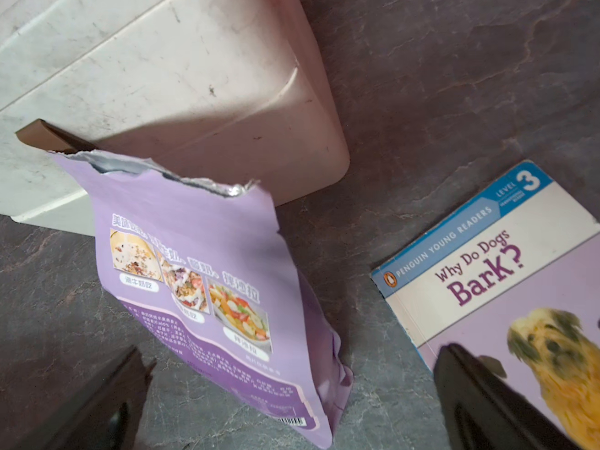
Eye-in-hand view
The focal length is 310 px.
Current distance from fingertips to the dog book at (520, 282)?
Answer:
approx. 21 centimetres
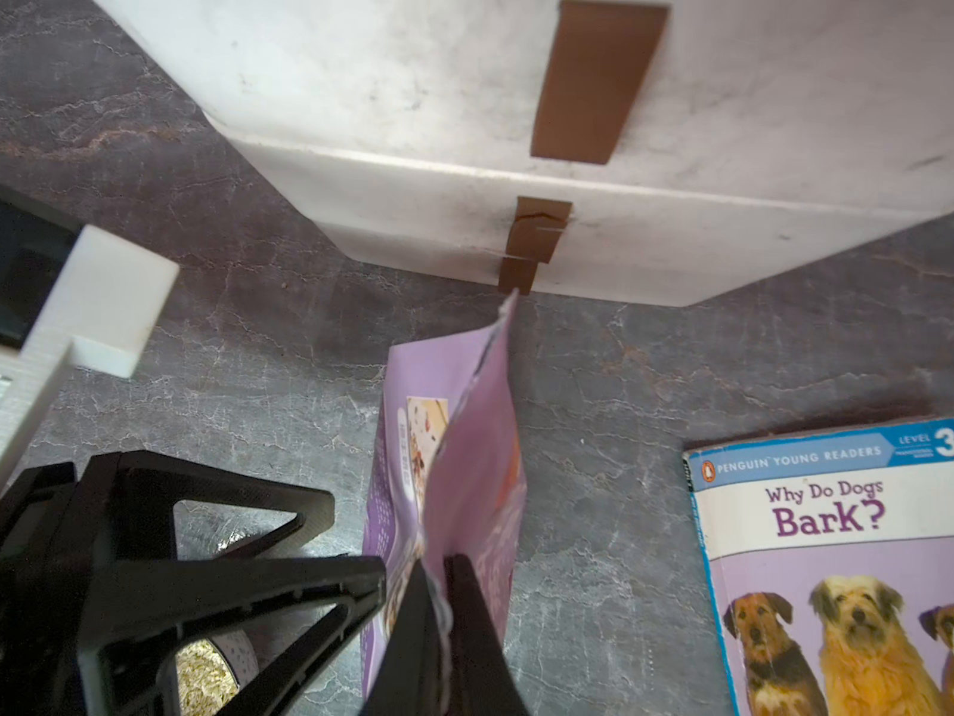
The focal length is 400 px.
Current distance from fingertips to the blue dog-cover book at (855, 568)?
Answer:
approx. 30 centimetres
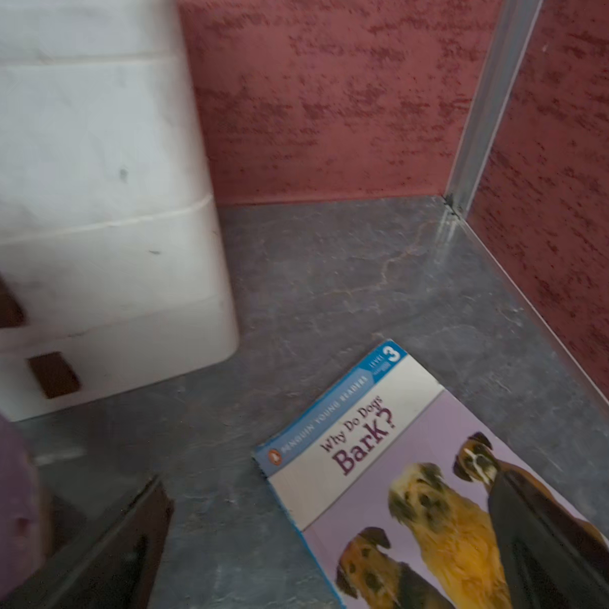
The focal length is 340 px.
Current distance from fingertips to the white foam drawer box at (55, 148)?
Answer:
approx. 20 centimetres
